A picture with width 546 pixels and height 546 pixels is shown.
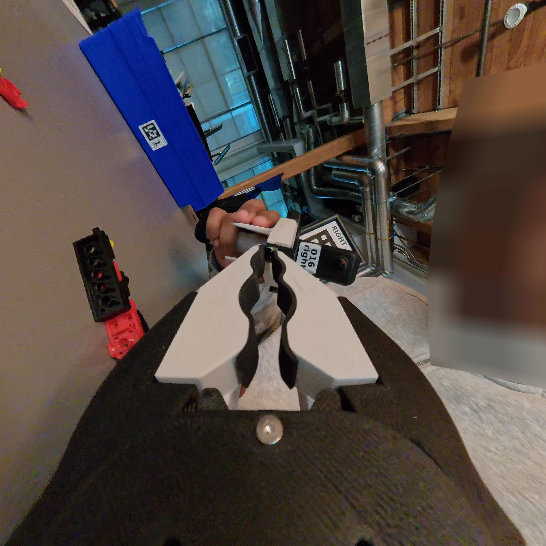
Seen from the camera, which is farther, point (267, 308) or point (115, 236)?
point (267, 308)

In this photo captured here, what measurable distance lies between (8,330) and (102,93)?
0.41m

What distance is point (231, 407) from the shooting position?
0.08m

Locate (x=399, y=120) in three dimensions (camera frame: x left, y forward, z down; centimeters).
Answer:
(-157.8, 286.0, -190.5)

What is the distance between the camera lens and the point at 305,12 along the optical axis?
3.38 meters

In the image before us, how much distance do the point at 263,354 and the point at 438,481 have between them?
280mm

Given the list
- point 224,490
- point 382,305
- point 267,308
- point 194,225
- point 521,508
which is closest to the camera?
point 224,490

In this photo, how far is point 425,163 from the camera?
304.6 centimetres

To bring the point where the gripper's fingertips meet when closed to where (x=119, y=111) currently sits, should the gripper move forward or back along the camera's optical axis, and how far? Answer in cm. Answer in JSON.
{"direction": "forward", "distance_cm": 23.0}

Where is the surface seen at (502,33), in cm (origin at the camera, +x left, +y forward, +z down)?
(-186.4, 186.4, -195.2)

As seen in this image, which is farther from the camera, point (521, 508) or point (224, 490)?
point (521, 508)

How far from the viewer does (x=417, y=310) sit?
1.292ft

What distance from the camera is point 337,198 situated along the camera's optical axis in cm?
397.2

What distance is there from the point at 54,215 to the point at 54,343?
7.6 centimetres

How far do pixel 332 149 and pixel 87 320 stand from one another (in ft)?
11.20

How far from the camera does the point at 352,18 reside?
2.10 meters

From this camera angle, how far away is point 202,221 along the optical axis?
0.28m

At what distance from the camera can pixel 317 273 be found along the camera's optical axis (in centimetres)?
30.3

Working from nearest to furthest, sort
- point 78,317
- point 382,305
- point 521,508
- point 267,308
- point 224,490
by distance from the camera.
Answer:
point 224,490, point 78,317, point 521,508, point 267,308, point 382,305

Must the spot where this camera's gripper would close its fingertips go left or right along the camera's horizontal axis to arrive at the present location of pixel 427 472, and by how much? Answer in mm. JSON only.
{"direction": "right", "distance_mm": 30}

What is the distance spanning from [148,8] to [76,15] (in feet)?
24.33

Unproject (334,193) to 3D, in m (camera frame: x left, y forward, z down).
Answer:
(-1.057, 3.932, -1.364)

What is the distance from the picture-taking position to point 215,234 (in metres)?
0.25

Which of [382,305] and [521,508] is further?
[382,305]

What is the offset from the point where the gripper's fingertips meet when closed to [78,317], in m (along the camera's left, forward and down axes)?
(0.093, -0.043, 0.036)

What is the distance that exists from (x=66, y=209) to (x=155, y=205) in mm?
202

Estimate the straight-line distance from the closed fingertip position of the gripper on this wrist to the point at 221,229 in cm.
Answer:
12.0
